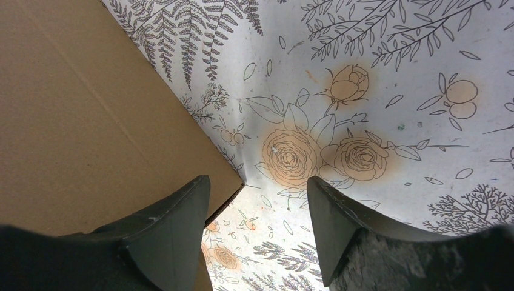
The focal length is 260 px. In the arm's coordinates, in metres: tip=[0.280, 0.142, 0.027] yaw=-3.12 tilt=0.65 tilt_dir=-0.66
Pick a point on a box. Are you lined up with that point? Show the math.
Box: at (106, 145)
Going straight down, the gripper lands at: (277, 161)
Gap right in the picture ≈ -0.062 m
Gap up in the picture ≈ 0.026 m
Picture right, in the arm's axes = (cos(yaw), sin(yaw)) = (cos(-3.12), sin(-3.12)) = (-1.000, -0.022)
Picture up, in the arm's axes = (-sin(yaw), cos(yaw)) = (0.022, -1.000)
Move = gap right × picture right + gap up × picture up = -0.062 × (-1.000, -0.022) + 0.026 × (0.022, -1.000) = (0.063, -0.025) m
Target = tip + move = (0.280, 0.142) + (0.063, -0.025) = (0.343, 0.117) m
Distance to move = √(0.063² + (-0.025)²) = 0.068 m
Lined up (within 0.02 m)? 0.068 ≥ 0.02, so no
